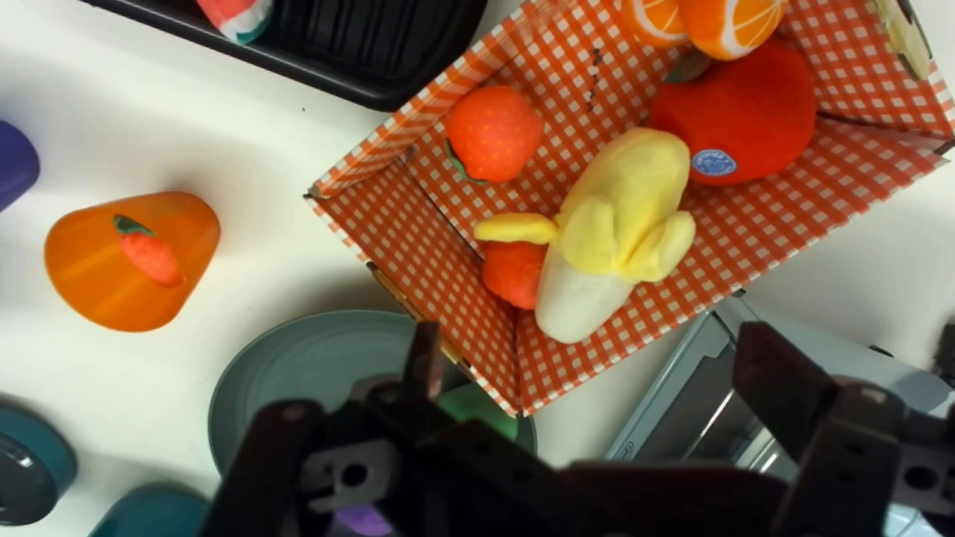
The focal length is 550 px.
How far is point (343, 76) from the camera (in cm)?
31.9
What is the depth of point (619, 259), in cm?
28.2
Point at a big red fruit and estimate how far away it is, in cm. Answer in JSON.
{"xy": [734, 112], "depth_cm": 26.7}
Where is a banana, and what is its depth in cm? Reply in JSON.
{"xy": [611, 217], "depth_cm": 26.9}
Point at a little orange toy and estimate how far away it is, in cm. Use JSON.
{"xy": [513, 273], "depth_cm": 32.9}
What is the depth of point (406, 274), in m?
0.30
